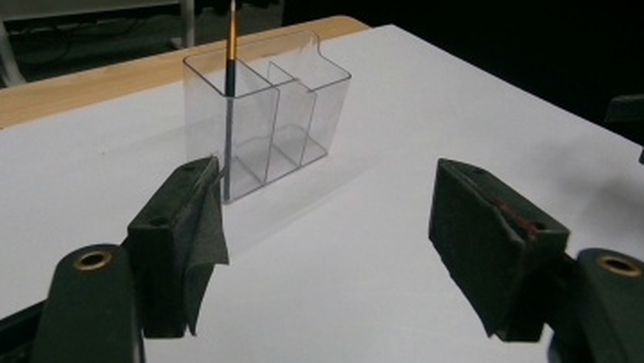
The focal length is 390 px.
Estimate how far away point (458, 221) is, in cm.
8.8
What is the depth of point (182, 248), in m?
0.07
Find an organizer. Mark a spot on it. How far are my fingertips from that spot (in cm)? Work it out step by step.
Where the fingertips would meet: pixel (324, 191), depth ≈ 11.2 cm
Organizer: pixel (266, 128), depth ≈ 28.6 cm
Forward = object depth - fingertip depth = 28.6 - 11.2 = 17.4 cm
Right of the fingertips ≈ -2.6 cm
Down from the fingertips ≈ -3.6 cm
Total distance = √(forward² + right² + down²) = √(17.4² + (-2.6)² + (-3.6)²) = 18.0 cm
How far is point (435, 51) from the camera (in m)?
0.61
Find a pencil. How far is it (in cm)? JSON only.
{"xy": [232, 20], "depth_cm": 28.5}
